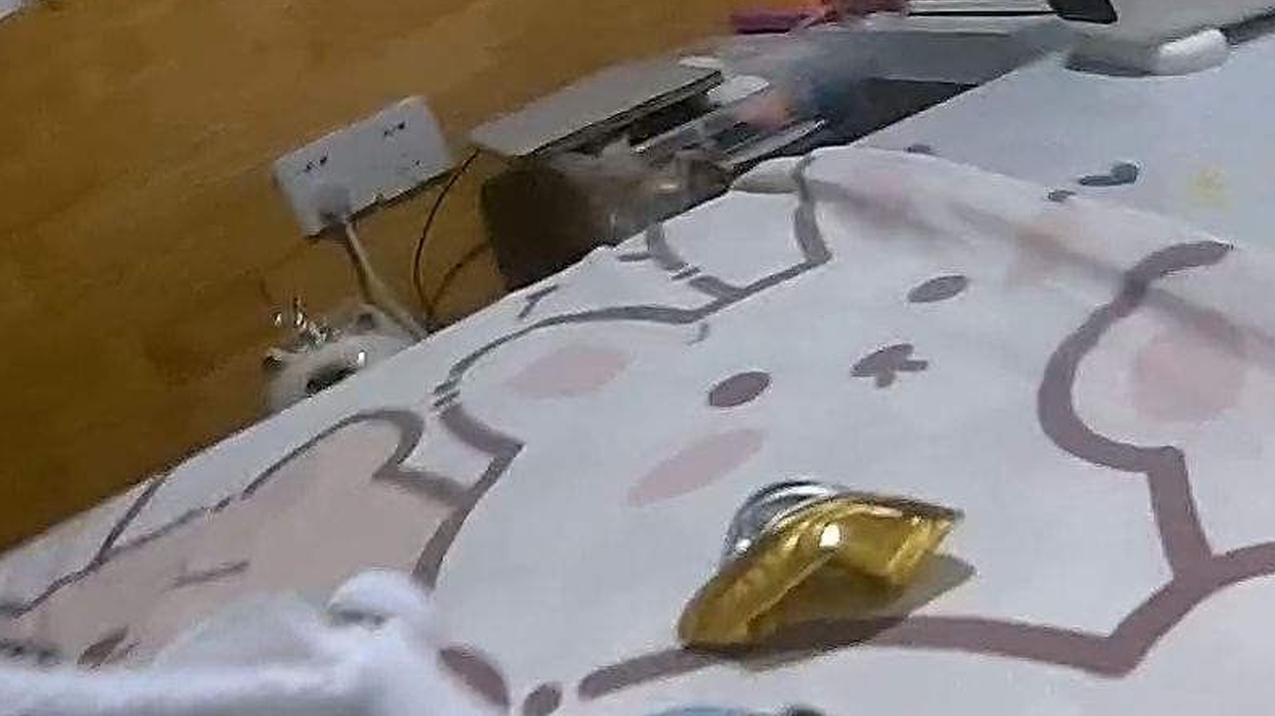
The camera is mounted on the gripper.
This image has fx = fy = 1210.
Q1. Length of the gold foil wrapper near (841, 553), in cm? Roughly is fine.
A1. I'd put the gold foil wrapper near (841, 553) at 7 centimetres.

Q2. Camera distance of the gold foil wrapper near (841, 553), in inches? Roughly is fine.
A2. The gold foil wrapper near (841, 553) sits about 11 inches away.

